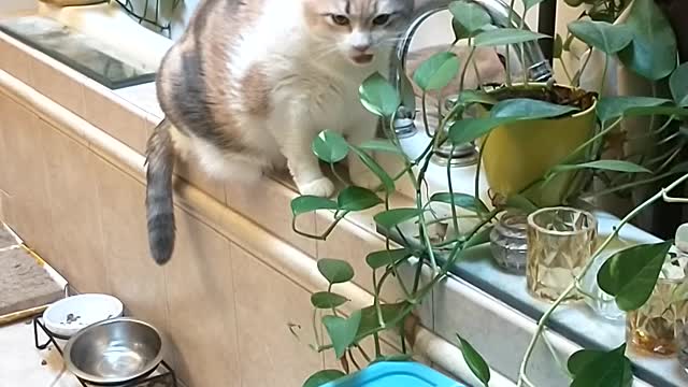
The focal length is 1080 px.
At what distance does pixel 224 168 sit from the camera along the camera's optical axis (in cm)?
142

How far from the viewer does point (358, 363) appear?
127cm

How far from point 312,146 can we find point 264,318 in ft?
1.06

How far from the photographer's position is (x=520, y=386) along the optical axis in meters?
0.99

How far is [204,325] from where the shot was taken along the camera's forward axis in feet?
5.26

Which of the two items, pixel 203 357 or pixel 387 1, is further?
pixel 203 357

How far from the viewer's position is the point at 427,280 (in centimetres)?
110

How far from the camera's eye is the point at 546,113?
3.20ft

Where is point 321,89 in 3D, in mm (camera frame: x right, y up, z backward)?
(-25, 119, -1233)

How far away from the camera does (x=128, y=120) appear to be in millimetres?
1672

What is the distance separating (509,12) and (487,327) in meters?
0.35

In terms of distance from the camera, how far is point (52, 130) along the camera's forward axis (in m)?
1.95

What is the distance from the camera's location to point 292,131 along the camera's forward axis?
127 cm

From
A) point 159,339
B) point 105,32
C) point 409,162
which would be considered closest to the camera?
point 409,162

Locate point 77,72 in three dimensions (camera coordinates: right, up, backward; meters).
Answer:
(-0.45, 0.20, -1.82)

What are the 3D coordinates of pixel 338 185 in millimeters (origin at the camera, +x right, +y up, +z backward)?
(-7, 10, -1313)

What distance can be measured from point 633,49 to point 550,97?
11 cm

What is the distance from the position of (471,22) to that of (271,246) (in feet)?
1.44

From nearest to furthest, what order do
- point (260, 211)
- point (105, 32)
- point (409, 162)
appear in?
point (409, 162), point (260, 211), point (105, 32)

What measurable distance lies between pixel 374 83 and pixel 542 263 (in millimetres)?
244

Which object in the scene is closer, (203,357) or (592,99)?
(592,99)

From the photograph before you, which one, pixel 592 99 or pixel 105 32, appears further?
pixel 105 32

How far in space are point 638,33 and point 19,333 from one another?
132 centimetres
